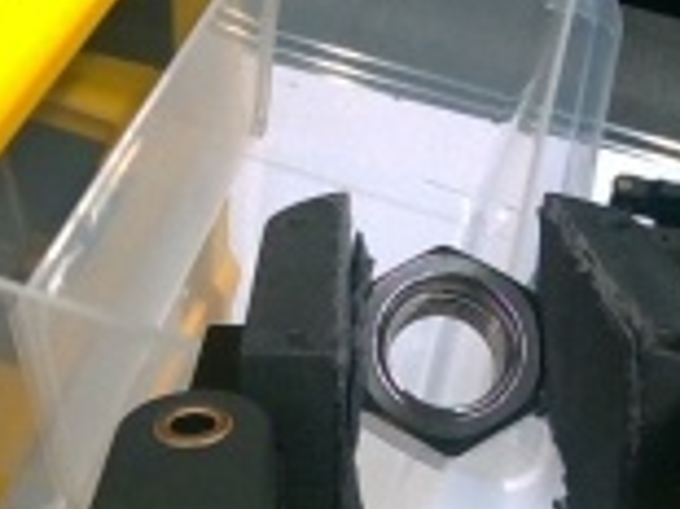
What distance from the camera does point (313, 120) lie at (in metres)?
0.26

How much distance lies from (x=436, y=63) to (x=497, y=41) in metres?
0.02

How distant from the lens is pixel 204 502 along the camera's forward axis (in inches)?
2.45

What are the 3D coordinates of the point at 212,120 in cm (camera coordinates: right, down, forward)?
(-2.8, -3.0, 20.9)

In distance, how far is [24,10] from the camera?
15.3 centimetres

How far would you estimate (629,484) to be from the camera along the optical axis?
7.7 cm

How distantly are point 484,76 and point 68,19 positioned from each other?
10.8cm

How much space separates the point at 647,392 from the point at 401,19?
163 mm

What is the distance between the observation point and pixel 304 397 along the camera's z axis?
0.08 meters

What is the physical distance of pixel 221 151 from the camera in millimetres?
228

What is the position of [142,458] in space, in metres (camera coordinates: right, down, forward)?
(-0.014, 0.014, 0.067)

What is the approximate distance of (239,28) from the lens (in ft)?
0.67

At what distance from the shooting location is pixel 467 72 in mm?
230

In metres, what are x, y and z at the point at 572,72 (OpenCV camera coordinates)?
(0.045, -0.035, 0.180)

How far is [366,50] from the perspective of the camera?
0.23 metres
